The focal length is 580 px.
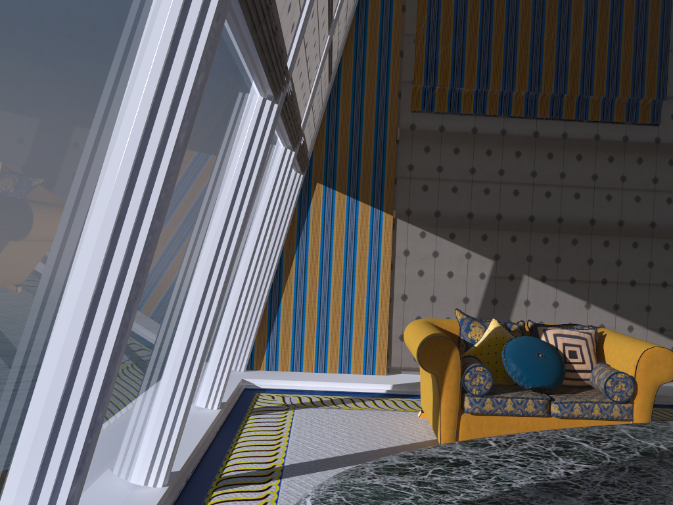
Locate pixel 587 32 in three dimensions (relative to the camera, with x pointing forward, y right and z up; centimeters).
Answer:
(605, 247, 235)

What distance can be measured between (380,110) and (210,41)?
4.66m

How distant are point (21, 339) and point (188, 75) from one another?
70.7 ft

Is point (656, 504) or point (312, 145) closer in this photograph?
point (656, 504)

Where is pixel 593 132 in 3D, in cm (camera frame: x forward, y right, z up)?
(623, 261, 135)

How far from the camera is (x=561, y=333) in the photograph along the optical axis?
4.51 m

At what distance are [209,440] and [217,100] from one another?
20.2 m

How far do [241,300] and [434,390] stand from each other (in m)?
1.63

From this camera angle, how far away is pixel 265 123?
3079mm

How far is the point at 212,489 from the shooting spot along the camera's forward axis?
3294mm

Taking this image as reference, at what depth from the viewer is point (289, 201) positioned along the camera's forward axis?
600 cm

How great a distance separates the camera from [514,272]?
6.22 m

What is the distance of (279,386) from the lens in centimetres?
569

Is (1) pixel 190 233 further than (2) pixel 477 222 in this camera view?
Yes

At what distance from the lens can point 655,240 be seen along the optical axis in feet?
20.6

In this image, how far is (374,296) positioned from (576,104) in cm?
293

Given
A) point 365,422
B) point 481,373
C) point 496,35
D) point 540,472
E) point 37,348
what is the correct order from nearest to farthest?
point 540,472 → point 481,373 → point 365,422 → point 496,35 → point 37,348

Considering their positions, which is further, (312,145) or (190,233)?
(190,233)

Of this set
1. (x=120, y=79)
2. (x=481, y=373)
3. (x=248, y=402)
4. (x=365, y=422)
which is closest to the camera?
(x=481, y=373)

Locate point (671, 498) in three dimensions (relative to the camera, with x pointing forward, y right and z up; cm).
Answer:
(83, 46, -34)

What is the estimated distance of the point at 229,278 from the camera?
123 inches

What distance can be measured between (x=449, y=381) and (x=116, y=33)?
22.3m

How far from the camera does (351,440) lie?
4.25 m
